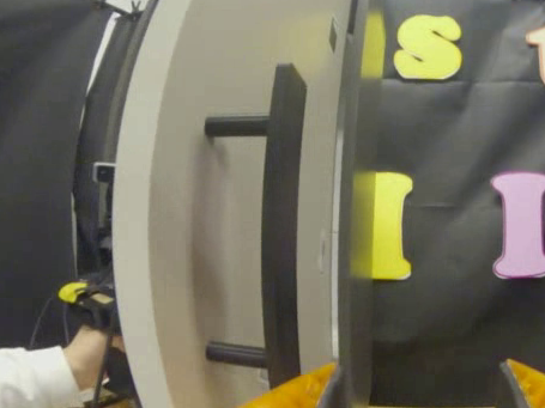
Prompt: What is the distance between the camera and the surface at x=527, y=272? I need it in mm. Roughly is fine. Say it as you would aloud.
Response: Eight hundred thirty-nine millimetres.

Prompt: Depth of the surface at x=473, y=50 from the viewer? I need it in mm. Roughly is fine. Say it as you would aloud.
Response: Nine hundred sixty-three millimetres.

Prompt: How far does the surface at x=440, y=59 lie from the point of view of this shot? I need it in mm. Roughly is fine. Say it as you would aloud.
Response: Nine hundred ninety-three millimetres.

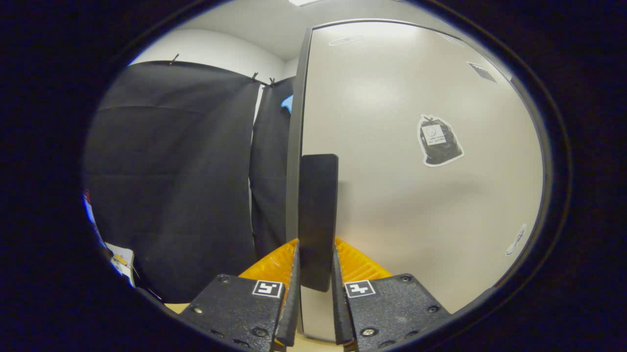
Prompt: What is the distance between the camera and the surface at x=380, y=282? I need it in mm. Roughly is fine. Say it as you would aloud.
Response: Sixty-one millimetres.

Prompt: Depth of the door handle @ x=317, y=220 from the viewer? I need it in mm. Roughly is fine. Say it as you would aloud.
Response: One hundred twenty-four millimetres.

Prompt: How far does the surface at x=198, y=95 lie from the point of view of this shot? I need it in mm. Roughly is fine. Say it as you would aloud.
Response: Five hundred eighty-two millimetres.

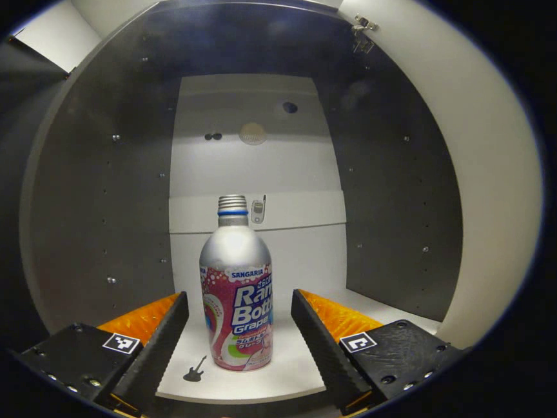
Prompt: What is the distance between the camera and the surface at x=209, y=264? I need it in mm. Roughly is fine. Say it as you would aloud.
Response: One hundred forty-seven millimetres.

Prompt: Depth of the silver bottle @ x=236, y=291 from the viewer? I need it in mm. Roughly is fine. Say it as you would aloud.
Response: One hundred thirty-nine millimetres.

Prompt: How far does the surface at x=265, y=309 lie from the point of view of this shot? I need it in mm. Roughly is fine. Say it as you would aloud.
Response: One hundred fifty millimetres.

